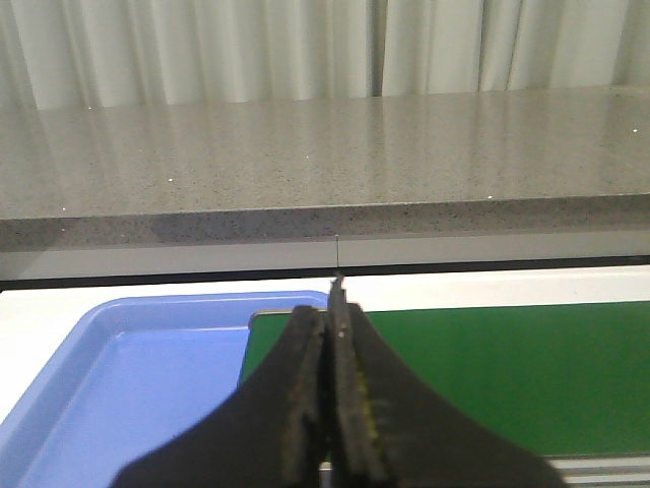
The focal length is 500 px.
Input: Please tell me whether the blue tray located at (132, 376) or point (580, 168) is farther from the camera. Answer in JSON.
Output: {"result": "point (580, 168)"}
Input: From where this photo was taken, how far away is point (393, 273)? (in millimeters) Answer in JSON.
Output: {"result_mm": 634}
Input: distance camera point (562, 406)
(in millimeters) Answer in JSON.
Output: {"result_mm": 326}
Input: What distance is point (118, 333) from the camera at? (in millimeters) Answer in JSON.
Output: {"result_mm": 519}
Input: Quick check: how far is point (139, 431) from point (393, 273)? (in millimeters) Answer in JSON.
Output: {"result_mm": 344}
